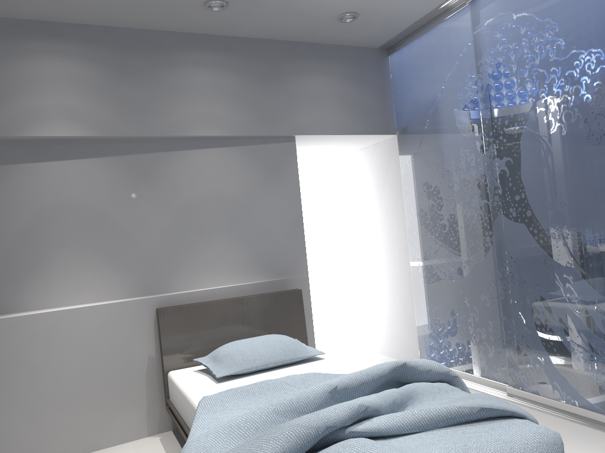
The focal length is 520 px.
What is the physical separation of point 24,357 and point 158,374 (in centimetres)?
81

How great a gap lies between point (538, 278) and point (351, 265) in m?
2.43

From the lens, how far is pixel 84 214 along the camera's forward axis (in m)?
3.48

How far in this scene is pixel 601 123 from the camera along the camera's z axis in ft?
9.01

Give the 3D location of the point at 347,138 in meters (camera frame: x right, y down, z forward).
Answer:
(0.38, -0.75, 4.47)

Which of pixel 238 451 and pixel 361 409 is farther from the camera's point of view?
pixel 361 409

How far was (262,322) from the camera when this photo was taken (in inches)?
145

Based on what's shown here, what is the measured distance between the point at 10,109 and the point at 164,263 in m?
1.36

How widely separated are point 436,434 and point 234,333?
1.98m

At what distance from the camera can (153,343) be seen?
137 inches

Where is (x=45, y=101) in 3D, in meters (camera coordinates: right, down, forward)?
(-1.64, -0.80, 3.35)

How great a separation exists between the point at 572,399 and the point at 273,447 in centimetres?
221

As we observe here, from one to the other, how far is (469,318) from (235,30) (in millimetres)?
2711

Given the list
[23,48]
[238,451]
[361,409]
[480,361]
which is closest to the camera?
[238,451]

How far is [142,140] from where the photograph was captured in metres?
3.66

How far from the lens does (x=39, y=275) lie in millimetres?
3353

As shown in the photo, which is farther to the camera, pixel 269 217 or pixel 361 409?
pixel 269 217

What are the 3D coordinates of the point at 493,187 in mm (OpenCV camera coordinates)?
(1269, -261, 3478)

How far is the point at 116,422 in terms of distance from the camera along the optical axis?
3.32 meters

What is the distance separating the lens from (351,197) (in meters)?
5.33

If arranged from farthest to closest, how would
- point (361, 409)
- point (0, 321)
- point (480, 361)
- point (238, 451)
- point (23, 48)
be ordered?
point (480, 361) → point (23, 48) → point (0, 321) → point (361, 409) → point (238, 451)

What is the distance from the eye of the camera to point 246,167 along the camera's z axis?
3949 mm
